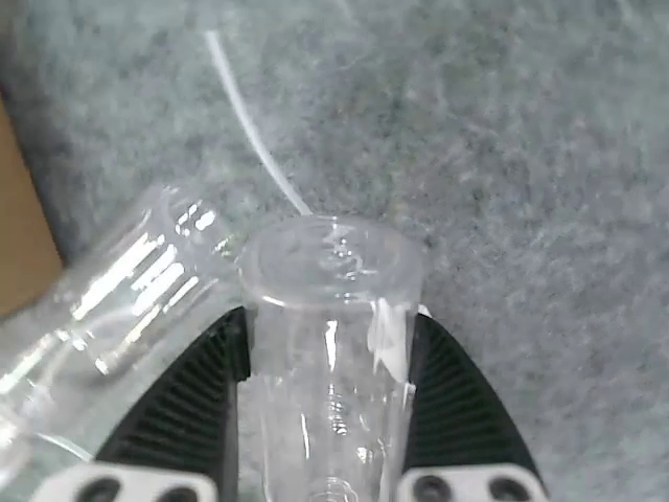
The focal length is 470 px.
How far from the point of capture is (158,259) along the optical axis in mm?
181

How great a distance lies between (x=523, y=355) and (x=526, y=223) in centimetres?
5.1

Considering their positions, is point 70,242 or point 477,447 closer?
point 477,447

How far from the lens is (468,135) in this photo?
162mm

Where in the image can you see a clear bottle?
[329,260]

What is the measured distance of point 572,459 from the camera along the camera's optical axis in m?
0.188

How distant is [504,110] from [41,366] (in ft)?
0.668

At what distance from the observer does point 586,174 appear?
162mm

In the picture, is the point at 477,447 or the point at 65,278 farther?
the point at 65,278

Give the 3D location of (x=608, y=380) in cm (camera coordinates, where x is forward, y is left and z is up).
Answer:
(18.0, -10.1, -4.9)

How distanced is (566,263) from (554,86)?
61mm

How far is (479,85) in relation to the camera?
0.519ft

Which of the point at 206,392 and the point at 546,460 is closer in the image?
the point at 206,392

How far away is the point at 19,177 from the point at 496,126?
6.90 inches

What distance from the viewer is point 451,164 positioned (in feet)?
0.539

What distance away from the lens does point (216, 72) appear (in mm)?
170

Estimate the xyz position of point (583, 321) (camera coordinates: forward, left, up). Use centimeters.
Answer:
(17.5, -8.9, -2.6)

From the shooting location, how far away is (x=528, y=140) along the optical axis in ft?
0.529
